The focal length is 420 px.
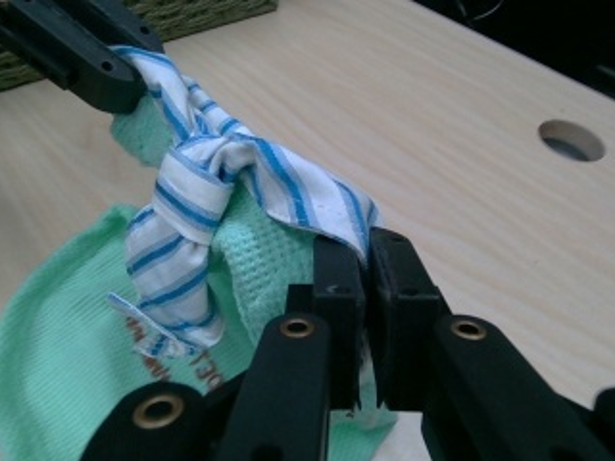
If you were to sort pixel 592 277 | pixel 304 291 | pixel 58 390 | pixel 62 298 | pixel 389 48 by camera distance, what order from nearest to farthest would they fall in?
pixel 304 291
pixel 58 390
pixel 62 298
pixel 592 277
pixel 389 48

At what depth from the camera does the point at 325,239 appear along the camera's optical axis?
0.304 feet

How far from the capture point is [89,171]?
260 mm

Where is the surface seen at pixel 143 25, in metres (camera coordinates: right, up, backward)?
(-0.056, 0.070, -0.143)

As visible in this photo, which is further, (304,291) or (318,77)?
(318,77)

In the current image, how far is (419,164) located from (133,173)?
0.186 metres

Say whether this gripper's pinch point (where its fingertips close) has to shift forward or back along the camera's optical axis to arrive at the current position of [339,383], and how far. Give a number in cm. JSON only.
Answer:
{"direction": "back", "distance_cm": 4.0}

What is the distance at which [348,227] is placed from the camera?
0.093 metres

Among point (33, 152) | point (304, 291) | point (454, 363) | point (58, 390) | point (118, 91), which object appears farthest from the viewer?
point (33, 152)

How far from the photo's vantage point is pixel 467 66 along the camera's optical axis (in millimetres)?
368

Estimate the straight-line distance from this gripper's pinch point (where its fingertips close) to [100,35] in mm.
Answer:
111

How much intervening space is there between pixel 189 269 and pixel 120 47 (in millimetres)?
86

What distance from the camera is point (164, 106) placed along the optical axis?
13.0cm

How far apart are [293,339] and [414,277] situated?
27 millimetres

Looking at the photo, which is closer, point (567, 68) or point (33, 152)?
point (33, 152)

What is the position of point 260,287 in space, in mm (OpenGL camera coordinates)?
(-10, -13, -93)

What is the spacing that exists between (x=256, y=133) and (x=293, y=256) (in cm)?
21.3

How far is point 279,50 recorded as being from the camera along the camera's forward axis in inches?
14.27

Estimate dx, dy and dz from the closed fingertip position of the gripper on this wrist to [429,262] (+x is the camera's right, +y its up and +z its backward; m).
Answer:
(0.057, -0.011, -0.120)

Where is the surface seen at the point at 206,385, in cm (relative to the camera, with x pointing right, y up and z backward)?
(-4.4, -6.7, -18.2)

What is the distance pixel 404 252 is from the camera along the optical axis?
0.088 metres

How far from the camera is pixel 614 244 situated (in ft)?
0.809

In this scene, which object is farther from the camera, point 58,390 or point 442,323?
point 58,390

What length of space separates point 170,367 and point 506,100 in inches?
12.50

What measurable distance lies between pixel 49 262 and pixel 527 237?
0.870ft

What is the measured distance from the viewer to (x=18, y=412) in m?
0.173

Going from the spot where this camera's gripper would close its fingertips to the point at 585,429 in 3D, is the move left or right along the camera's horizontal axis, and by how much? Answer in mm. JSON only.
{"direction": "right", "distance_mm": 21}
